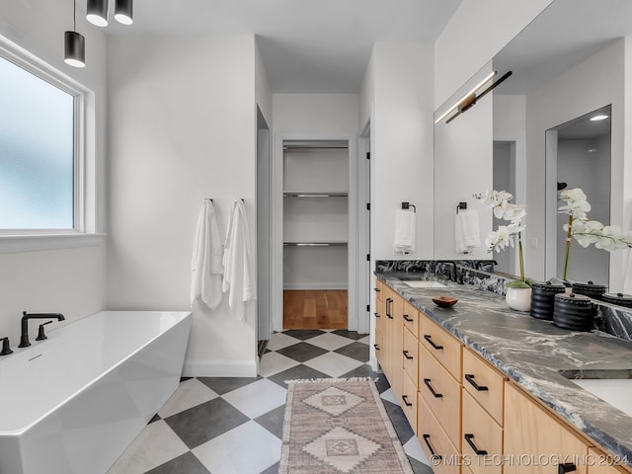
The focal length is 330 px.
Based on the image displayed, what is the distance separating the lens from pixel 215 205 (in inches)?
103

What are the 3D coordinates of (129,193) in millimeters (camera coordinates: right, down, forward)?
(-1478, -349, 2643)

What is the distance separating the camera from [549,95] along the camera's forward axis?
1407 millimetres

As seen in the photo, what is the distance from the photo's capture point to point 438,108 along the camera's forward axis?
102 inches

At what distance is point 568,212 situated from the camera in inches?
51.6

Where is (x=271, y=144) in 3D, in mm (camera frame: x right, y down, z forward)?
(-485, -997, 3596)

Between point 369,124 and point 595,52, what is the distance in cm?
199

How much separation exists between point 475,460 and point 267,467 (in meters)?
1.04

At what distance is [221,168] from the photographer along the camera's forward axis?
2627 mm

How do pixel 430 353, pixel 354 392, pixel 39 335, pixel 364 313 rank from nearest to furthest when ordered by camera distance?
1. pixel 430 353
2. pixel 39 335
3. pixel 354 392
4. pixel 364 313

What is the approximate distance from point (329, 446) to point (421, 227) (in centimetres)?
170

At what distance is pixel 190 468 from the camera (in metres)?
1.64

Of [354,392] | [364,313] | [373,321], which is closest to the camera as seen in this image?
[354,392]

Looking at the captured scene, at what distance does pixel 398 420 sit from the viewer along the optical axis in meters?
2.03

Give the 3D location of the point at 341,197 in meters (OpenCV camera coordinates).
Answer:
(0.40, -0.64, 5.35)

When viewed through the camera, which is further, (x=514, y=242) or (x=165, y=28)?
(x=165, y=28)

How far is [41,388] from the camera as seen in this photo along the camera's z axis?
1.72m

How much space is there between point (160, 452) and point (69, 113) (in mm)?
2357

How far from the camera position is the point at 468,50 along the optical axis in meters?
2.17

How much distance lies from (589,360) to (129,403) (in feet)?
6.44

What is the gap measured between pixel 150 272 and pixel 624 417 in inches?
110

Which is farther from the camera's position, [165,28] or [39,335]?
[165,28]

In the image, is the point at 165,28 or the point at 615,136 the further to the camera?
the point at 165,28
